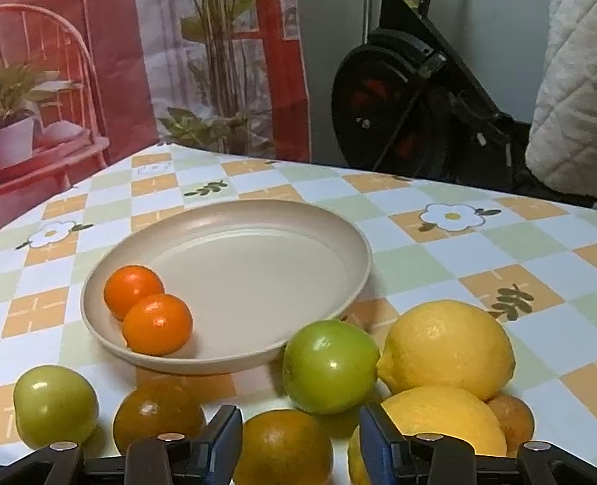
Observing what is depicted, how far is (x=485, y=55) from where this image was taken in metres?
1.311

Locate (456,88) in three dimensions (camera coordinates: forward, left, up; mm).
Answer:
(1119, -381, 382)

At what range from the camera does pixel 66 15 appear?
2.736ft

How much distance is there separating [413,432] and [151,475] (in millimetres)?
108

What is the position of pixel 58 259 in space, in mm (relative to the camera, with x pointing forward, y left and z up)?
(417, 221, -11)

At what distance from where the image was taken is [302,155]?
49.59 inches

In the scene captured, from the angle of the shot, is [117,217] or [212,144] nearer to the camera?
[117,217]

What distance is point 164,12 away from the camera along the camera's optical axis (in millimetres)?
945

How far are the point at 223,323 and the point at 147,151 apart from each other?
0.454 meters

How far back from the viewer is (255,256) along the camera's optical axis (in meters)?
0.370

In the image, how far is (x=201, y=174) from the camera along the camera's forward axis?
56.3 cm

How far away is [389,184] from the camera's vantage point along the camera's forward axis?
49.1 cm

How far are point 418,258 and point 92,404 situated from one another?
246mm

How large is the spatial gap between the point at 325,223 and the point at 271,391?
6.13 inches

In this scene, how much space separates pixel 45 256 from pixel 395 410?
381mm

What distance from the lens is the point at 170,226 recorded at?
1.301 feet

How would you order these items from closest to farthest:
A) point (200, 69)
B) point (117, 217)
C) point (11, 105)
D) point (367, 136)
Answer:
point (117, 217) < point (11, 105) < point (200, 69) < point (367, 136)

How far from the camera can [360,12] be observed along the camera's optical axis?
1542 millimetres

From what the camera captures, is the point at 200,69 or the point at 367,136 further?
the point at 367,136

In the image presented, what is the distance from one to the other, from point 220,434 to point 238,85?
3.563ft

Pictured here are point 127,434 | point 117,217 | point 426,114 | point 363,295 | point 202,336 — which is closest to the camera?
point 127,434

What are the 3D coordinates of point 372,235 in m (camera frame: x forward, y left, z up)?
(0.396, -0.060, 0.006)

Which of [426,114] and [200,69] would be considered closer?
[200,69]
